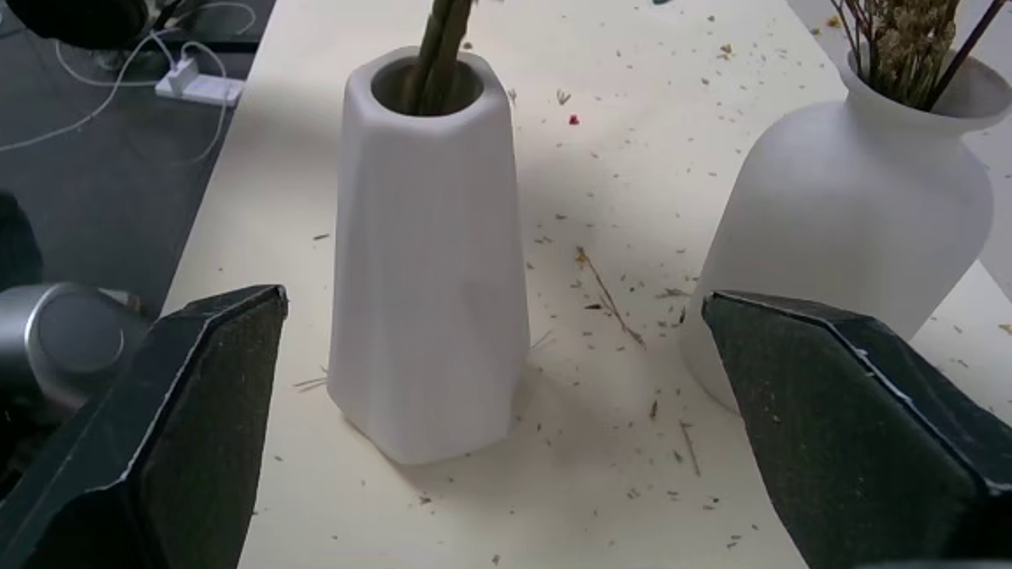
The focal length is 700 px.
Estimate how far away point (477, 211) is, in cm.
18.5
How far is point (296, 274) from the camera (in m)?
0.318
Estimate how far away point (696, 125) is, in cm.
40.7
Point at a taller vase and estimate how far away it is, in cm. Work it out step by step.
Position in the image: (858, 211)
Endpoints: (751, 152), (939, 302)
Size in pixels = √((939 - 751)² + (302 - 152)²) = 241 px
Real size ≈ 7.2 cm
Depth = focal length · real size / size in pixels = 700 · 7.2 / 241 = 20.9 cm
